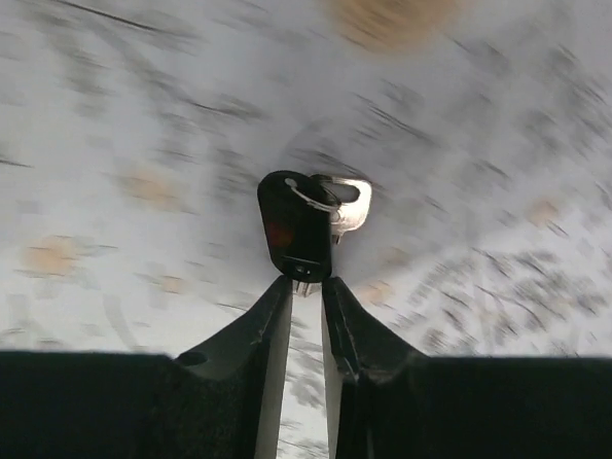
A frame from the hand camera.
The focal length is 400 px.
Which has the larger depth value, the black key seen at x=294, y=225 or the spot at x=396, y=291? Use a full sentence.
Between the black key seen at x=294, y=225 and the spot at x=396, y=291, the more distant from the lens is the spot at x=396, y=291.
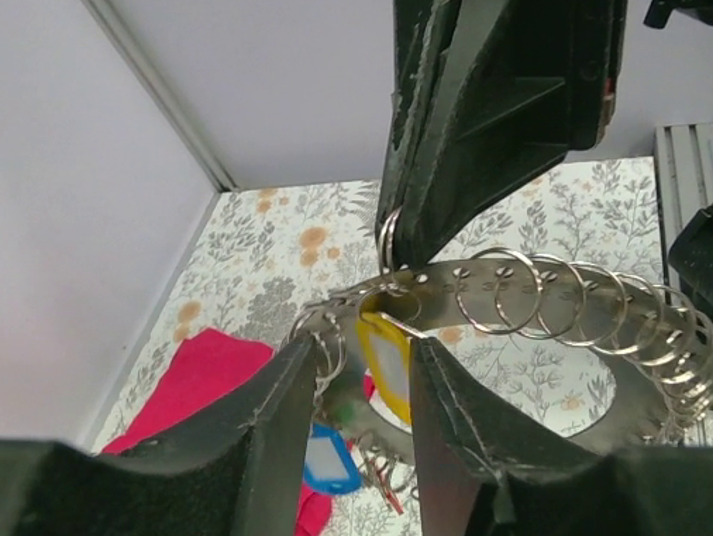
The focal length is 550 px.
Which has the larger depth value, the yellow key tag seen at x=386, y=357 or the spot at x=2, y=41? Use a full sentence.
Between the yellow key tag seen at x=386, y=357 and the spot at x=2, y=41, the more distant from the lens is the spot at x=2, y=41.
